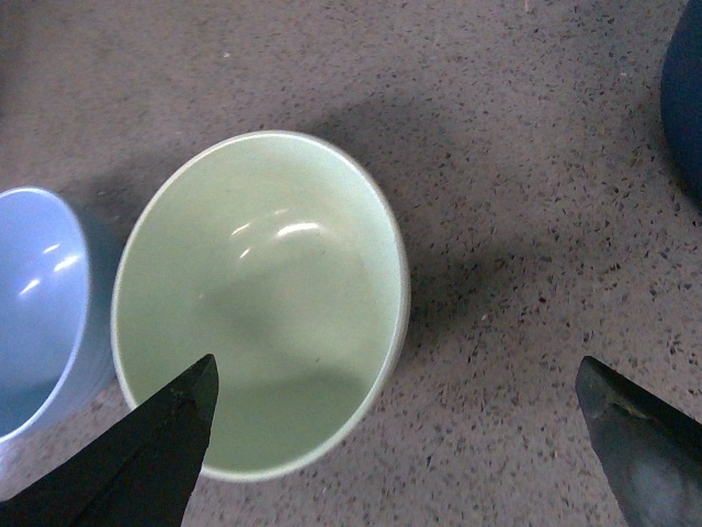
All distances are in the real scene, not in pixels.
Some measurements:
Compute the norm of the vector from pixel column 679, row 213 to pixel column 68, row 312.
Around 32.9 centimeters.
Could you estimate how far pixel column 137, row 161 is from the camera?
Maybe 29.0 centimeters.
Tell me the distance from the viewpoint to pixel column 614, row 77.
18.6 centimeters.
How much distance separates the camera from pixel column 321, row 34?
Roughly 25.1 centimeters.
Give me the range from the camera to pixel column 68, row 312.
Somewhere near 27.5 centimeters.
Depth to pixel column 679, row 213, please.
Around 16.8 centimeters.
Give the depth of pixel column 624, row 331 relative to the camera.
It's about 16.8 centimeters away.
Estimate the camera's range to pixel column 415, row 169.
Approximately 21.3 centimeters.
